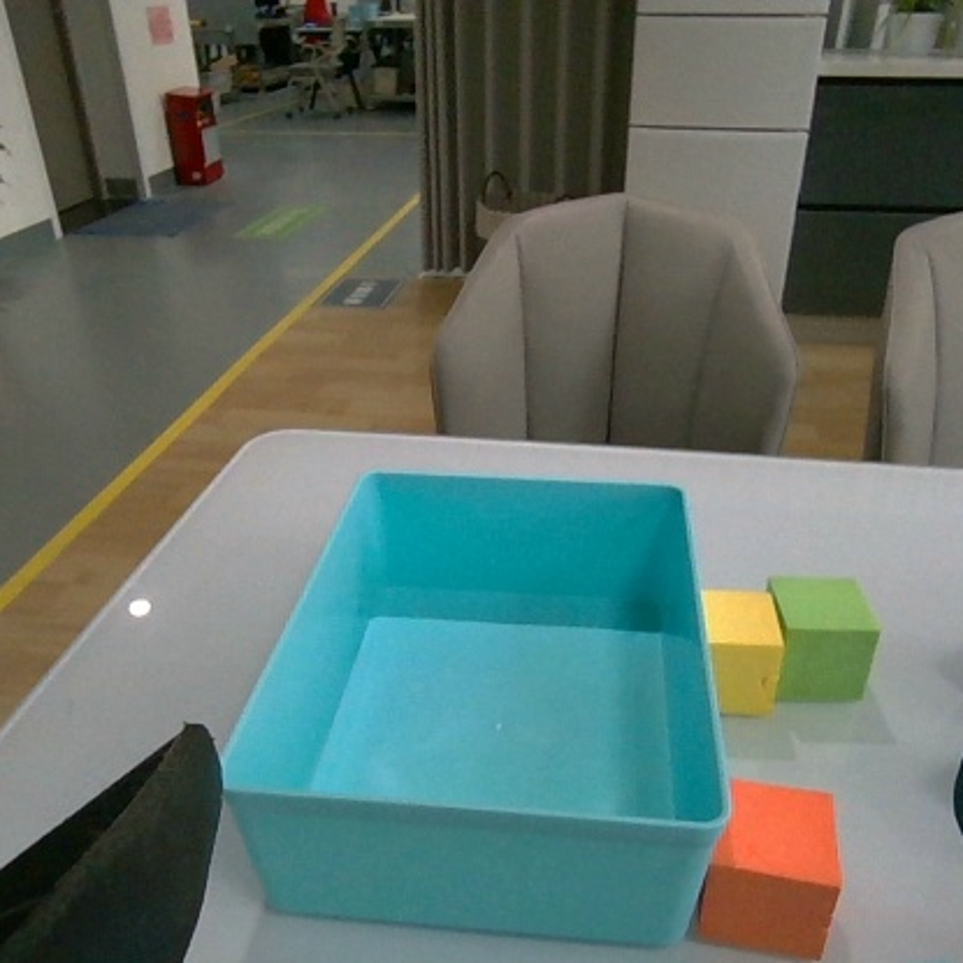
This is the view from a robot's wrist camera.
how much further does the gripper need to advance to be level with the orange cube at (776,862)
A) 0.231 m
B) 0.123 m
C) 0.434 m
A)
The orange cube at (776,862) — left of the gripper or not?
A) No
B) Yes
A)
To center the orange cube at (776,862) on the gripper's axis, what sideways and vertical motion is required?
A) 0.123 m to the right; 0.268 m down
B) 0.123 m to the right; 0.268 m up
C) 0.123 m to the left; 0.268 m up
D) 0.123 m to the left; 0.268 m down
A)
